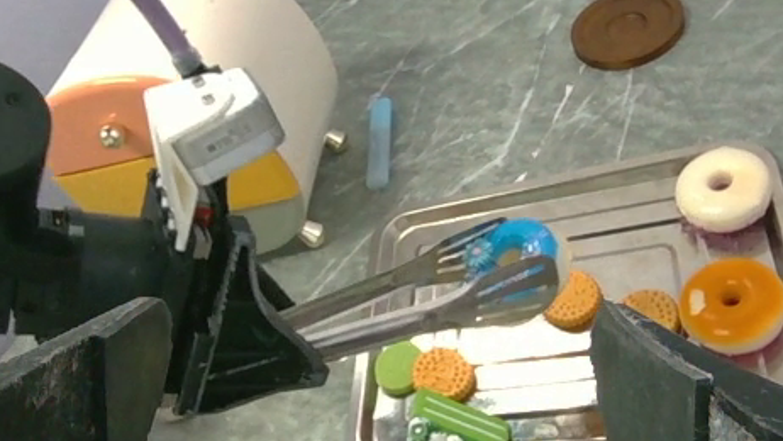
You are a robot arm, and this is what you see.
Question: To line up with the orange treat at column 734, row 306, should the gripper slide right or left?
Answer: right

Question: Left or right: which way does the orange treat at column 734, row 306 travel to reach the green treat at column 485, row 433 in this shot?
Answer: left

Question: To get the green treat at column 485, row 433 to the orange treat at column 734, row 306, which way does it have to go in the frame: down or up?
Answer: up

